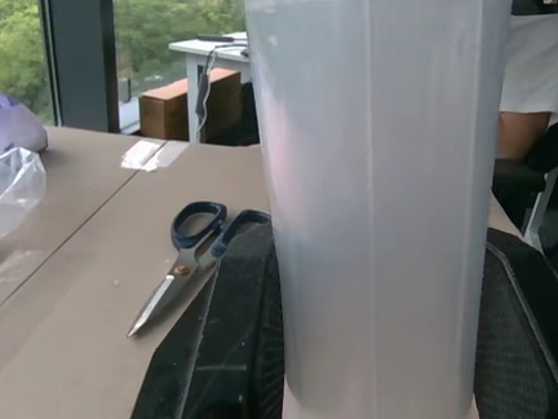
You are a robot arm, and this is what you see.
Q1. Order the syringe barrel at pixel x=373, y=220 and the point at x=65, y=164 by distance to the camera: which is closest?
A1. the syringe barrel at pixel x=373, y=220

